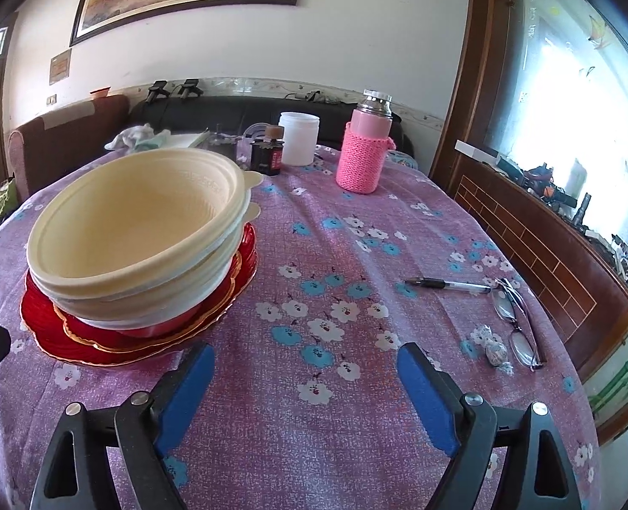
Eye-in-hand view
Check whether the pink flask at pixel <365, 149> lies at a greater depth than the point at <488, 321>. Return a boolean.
True
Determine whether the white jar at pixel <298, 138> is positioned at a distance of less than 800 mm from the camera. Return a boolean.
True
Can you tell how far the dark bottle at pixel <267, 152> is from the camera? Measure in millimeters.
434 mm
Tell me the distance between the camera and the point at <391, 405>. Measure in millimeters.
150 mm
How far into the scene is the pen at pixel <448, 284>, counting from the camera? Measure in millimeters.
273 mm
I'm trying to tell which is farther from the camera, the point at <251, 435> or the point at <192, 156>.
The point at <192, 156>
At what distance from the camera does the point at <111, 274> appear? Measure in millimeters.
80 mm
